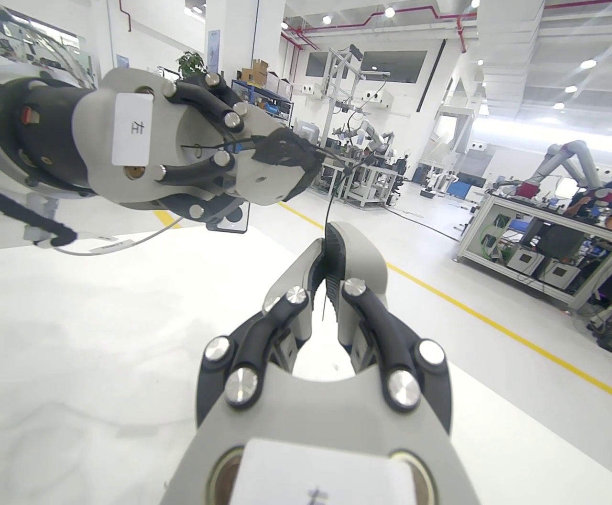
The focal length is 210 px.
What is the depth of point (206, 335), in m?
0.325
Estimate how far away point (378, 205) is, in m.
4.490
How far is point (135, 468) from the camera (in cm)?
19.2
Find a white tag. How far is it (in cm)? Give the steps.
Pixel: (132, 107)
Edge pixels: (130, 166), (134, 93)
Apparent size = sqrt((134 - 130)^2 + (166 - 93)^2) = 73 px
Actual size: about 4.0 cm
Depth = focal length * actual size / apparent size = 210 * 4.0 / 73 = 11.5 cm
